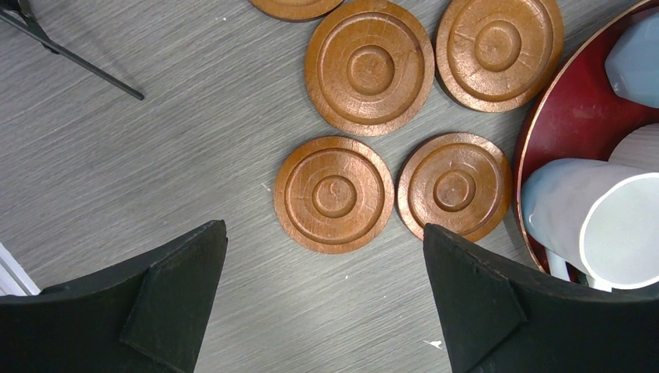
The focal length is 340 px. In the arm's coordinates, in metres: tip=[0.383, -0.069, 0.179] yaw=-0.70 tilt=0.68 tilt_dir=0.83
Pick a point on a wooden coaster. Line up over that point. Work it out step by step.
Wooden coaster: pixel (369, 65)
Going straight down, the gripper lands at: (319, 176)
Error right in the image ≈ 0.042 m
Error up in the image ≈ 0.094 m
Image right, in the arm's axes = (cos(yaw), sin(yaw)) = (cos(-0.70), sin(-0.70)) = (0.765, -0.644)
Image up, in the arm's axes = (-sin(yaw), cos(yaw)) = (0.644, 0.765)
Move = error right × image right + error up × image up = 0.042 × (0.765, -0.644) + 0.094 × (0.644, 0.765) = (0.093, 0.045) m
Target = tip + move = (0.383, -0.069) + (0.093, 0.045) = (0.476, -0.024) m
Distance to move = √(0.093² + 0.045²) = 0.103 m
Already lined up (within 0.02 m)? 0.103 ≥ 0.02, so no
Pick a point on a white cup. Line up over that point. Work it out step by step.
White cup: pixel (589, 198)
Going straight down, the gripper lands at: (319, 176)
Error right in the image ≈ 0.190 m
Error up in the image ≈ -0.005 m
Image right, in the arm's axes = (cos(yaw), sin(yaw)) = (cos(-0.70), sin(-0.70)) = (0.765, -0.644)
Image up, in the arm's axes = (-sin(yaw), cos(yaw)) = (0.644, 0.765)
Move = error right × image right + error up × image up = 0.190 × (0.765, -0.644) + (-0.005) × (0.644, 0.765) = (0.142, -0.126) m
Target = tip + move = (0.383, -0.069) + (0.142, -0.126) = (0.525, -0.195) m
Distance to move = √(0.142² + (-0.126)²) = 0.190 m
Already lined up (within 0.02 m)? 0.190 ≥ 0.02, so no
